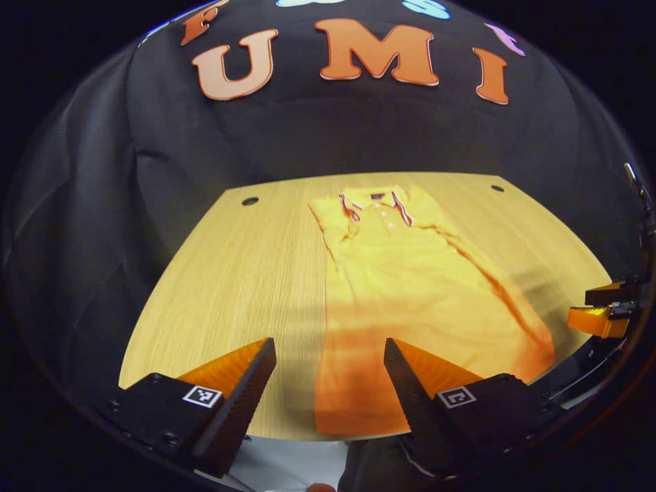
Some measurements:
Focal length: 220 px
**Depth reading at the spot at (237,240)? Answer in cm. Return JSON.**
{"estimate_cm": 47.2}

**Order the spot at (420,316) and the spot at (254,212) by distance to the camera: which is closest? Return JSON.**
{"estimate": "spot at (420,316)"}

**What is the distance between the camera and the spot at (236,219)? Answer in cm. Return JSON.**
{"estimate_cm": 55.5}

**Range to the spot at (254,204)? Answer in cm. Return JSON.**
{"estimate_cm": 61.5}

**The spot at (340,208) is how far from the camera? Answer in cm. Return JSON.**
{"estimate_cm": 53.4}

